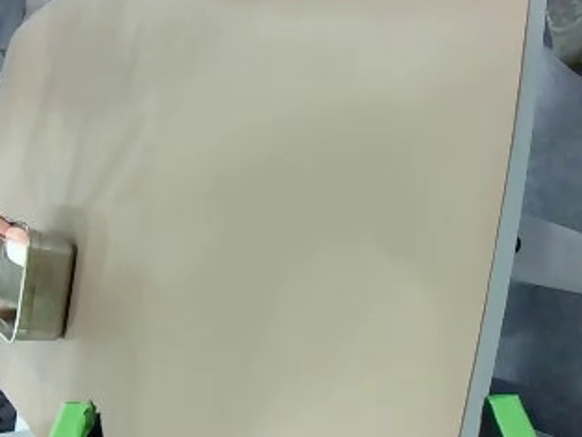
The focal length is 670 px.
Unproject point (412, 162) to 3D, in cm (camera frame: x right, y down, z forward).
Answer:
(6.0, -2.8, 32.6)

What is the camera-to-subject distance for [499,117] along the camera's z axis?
0.942 feet

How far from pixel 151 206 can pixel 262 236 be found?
0.17 metres

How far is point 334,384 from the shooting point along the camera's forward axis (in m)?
0.34

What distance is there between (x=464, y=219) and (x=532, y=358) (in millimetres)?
1008

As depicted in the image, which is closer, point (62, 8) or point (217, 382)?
point (217, 382)

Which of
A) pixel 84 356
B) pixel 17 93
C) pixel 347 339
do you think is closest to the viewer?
pixel 347 339

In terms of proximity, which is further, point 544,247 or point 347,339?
point 544,247

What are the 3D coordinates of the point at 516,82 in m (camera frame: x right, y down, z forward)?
(0.099, -0.061, 0.283)

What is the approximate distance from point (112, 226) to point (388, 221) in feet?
1.17

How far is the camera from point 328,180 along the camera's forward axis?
37.4 centimetres

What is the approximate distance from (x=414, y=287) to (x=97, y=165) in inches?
17.96

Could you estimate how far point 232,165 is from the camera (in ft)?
1.50

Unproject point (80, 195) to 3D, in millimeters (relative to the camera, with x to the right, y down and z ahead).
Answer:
(-227, -26, 703)

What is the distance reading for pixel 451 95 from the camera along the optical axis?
1.023 feet

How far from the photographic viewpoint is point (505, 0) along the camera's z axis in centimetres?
29.3

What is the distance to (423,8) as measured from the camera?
0.34 meters

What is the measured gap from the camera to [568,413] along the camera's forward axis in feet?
3.64

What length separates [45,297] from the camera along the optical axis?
0.66 meters

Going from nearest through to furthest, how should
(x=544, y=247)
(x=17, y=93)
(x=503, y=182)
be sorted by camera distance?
(x=503, y=182), (x=544, y=247), (x=17, y=93)

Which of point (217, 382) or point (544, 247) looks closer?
point (217, 382)

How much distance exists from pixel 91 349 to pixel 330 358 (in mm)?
344

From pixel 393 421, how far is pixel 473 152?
13.1 centimetres
